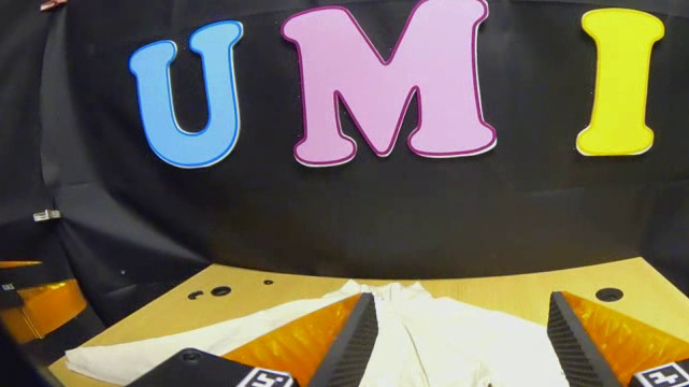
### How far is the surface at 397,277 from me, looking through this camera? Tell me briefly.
75.6 cm.

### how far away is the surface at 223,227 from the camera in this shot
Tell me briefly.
Roughly 80.8 cm from the viewpoint.

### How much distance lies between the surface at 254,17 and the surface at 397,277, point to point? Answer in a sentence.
That's roughly 67.6 cm.

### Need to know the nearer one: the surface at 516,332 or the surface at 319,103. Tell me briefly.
The surface at 516,332.

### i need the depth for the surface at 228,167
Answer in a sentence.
I'd estimate 71.0 cm.

